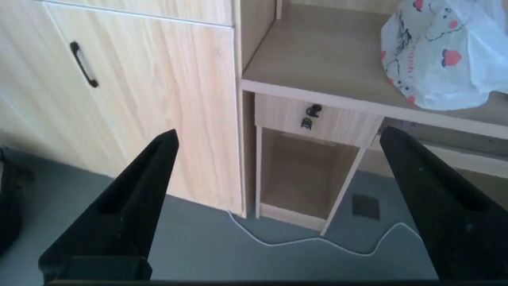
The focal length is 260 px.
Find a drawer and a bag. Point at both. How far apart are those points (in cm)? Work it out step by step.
Drawer: pixel (344, 126), depth ≈ 59.7 cm
Bag: pixel (445, 38), depth ≈ 41.9 cm
Offset across the image ≈ 16.5 cm
Depth offset = 59.7 - 41.9 = 17.8 cm
Straight-line distance = sqrt(offset across the image^2 + depth offset^2) = sqrt(16.5^2 + 17.8^2) = 24.3 cm
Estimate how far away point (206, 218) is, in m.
1.058
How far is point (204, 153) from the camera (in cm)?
78.9
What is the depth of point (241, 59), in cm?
55.5
